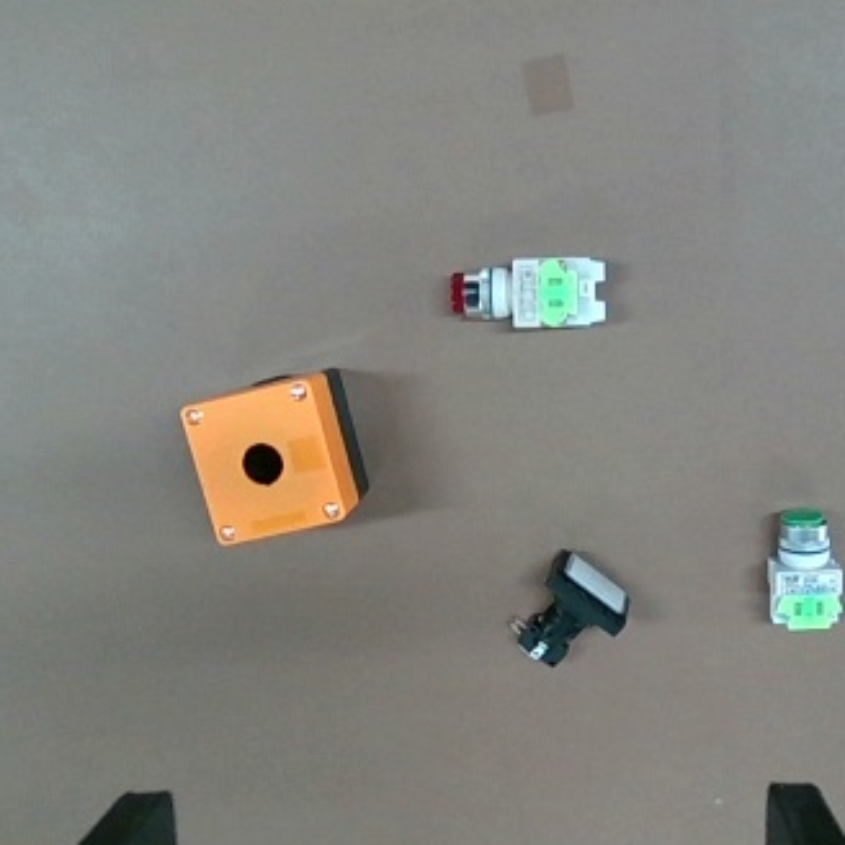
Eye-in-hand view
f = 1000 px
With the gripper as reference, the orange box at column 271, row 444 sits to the left.
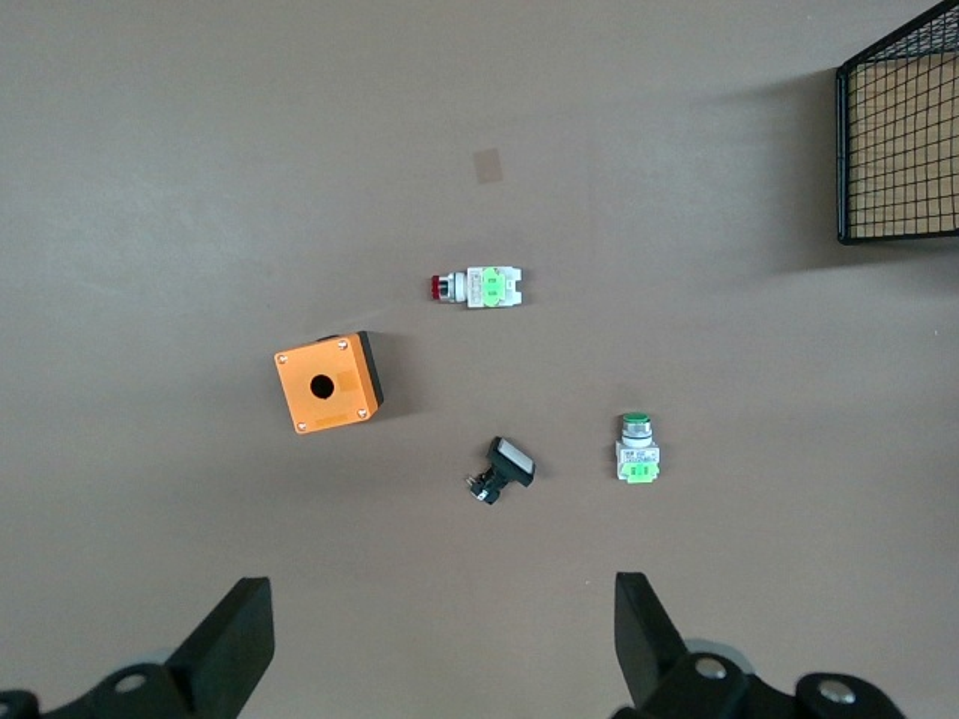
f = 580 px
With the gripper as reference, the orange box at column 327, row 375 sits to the left.
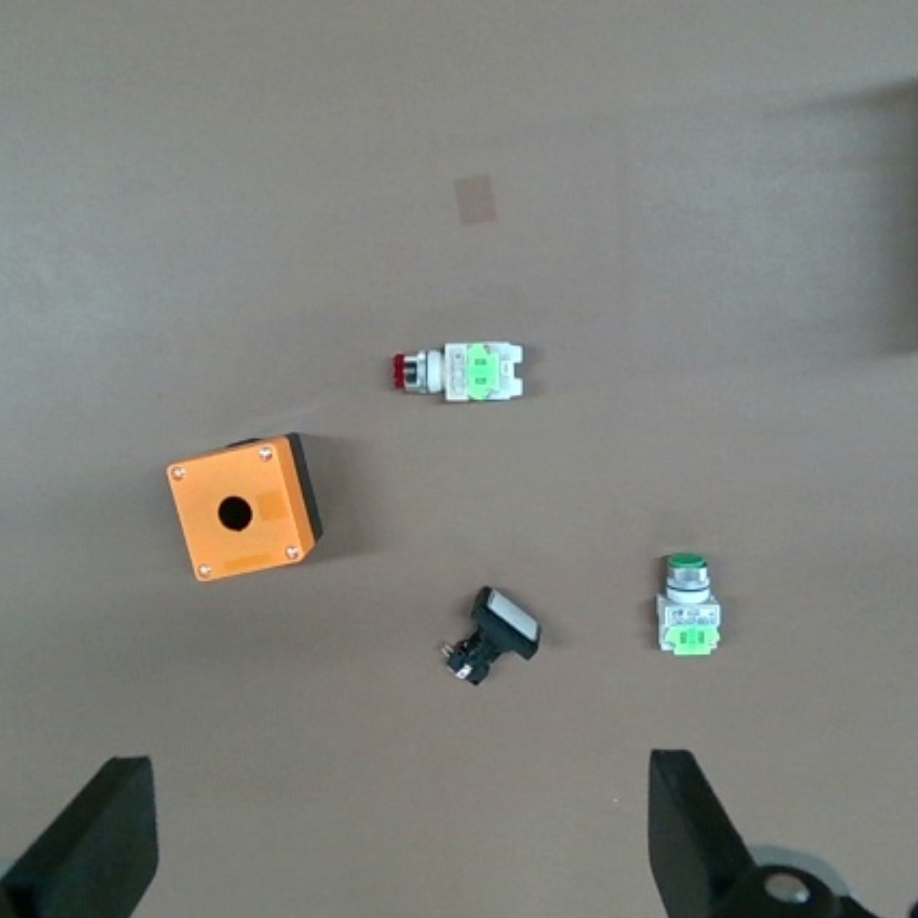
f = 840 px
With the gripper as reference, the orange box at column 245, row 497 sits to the left.
